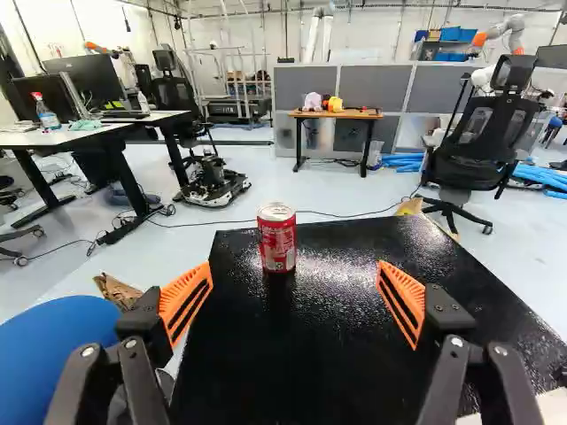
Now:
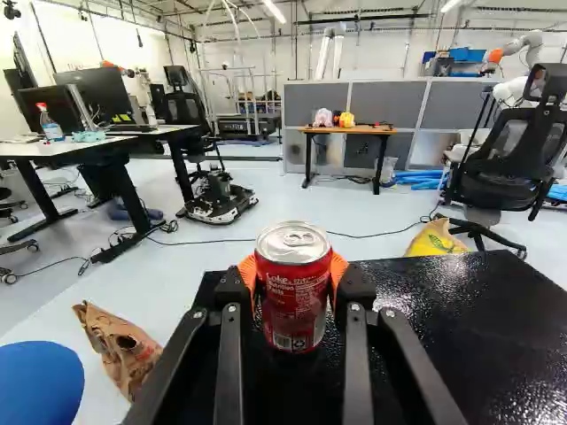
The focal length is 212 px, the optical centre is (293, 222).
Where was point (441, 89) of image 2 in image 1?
[426, 74]
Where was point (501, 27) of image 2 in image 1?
[493, 6]
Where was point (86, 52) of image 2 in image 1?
[66, 32]
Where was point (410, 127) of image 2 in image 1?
[396, 110]
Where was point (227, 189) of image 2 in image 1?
[221, 173]
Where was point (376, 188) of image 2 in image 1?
[363, 171]
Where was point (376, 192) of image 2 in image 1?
[363, 175]
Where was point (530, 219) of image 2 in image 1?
[495, 197]
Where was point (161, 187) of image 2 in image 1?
[155, 172]
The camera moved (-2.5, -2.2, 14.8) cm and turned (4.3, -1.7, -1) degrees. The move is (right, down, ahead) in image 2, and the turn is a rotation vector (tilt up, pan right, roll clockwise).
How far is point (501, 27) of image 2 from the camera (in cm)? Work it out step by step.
Match in image 1: (493, 6)
Lens distortion: too large to triangulate
Depth ≈ 522.3 cm
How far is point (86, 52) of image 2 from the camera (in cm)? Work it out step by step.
Match in image 1: (66, 32)
Lens distortion: too large to triangulate
Depth ≈ 495.4 cm
